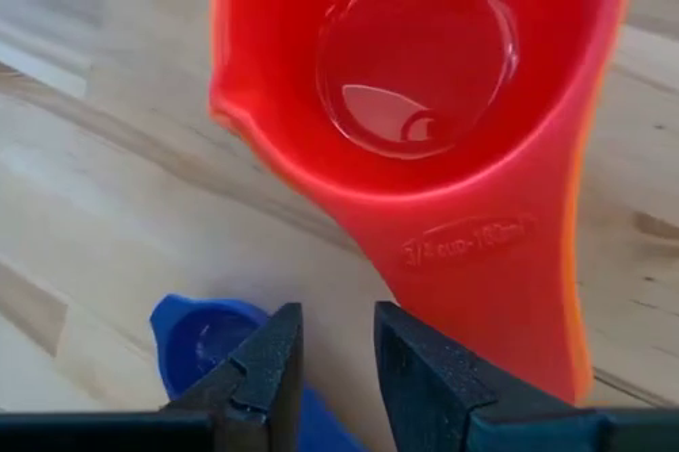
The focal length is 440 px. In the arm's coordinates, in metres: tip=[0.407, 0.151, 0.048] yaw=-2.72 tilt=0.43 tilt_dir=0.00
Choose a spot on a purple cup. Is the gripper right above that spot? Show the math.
Purple cup: at (203, 337)
Spot straight below the gripper: (388, 272)
Offset right in the picture ≈ -0.068 m
Offset up in the picture ≈ -0.030 m
Picture right, in the arm's axes = (cos(yaw), sin(yaw)) = (cos(-2.72), sin(-2.72)) = (-0.912, -0.409)
Picture up, in the arm's axes = (-sin(yaw), cos(yaw)) = (0.409, -0.912)
Move = offset right × picture right + offset up × picture up = -0.068 × (-0.912, -0.409) + (-0.030) × (0.409, -0.912) = (0.050, 0.055) m
Target = tip + move = (0.407, 0.151) + (0.050, 0.055) = (0.457, 0.206) m
Length of the move = √(0.050² + 0.055²) = 0.074 m
Lined up (within 0.02 m)? 0.074 ≥ 0.02, so no
